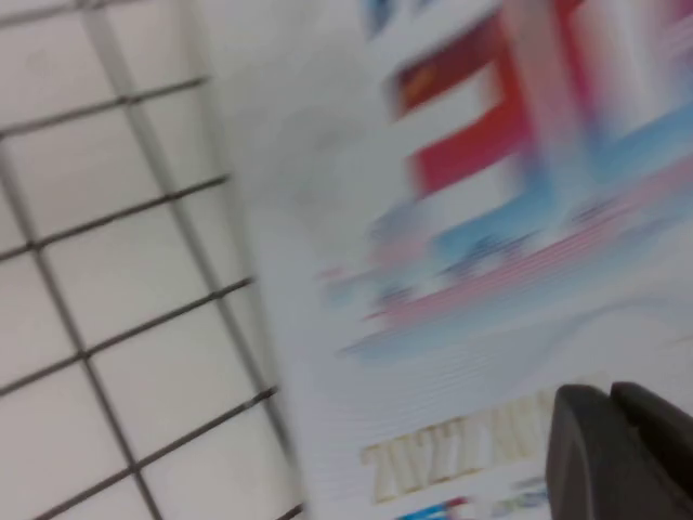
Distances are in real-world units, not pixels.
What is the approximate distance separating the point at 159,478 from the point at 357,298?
0.360 ft

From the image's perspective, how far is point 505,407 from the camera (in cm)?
29.9

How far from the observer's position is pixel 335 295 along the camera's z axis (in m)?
0.288

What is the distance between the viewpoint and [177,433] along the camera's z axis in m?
0.247

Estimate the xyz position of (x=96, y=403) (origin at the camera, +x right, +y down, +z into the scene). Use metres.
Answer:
(-0.088, 0.048, 0.236)

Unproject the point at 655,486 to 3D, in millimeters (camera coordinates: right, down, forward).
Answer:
(37, 26, 79)

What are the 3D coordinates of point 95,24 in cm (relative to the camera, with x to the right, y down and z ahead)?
(-10.5, -10.4, 28.1)

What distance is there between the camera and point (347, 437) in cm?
26.9

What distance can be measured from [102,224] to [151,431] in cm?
8.2

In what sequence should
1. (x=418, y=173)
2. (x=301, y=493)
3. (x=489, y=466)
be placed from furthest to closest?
1. (x=418, y=173)
2. (x=489, y=466)
3. (x=301, y=493)

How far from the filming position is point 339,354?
28.0cm

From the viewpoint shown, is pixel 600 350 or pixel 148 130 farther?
pixel 600 350

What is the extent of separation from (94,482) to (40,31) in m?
0.179

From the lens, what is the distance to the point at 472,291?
31.5 cm

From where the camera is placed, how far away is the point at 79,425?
23.1 centimetres

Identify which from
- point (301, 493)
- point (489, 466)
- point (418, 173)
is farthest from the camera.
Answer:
point (418, 173)

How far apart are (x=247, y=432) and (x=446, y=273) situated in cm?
12.1

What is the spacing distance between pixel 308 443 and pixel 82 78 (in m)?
0.175

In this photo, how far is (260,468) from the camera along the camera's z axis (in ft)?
0.832

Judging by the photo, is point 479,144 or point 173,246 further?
point 479,144

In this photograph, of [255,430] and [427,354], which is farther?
[427,354]

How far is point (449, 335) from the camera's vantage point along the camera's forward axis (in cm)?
30.2
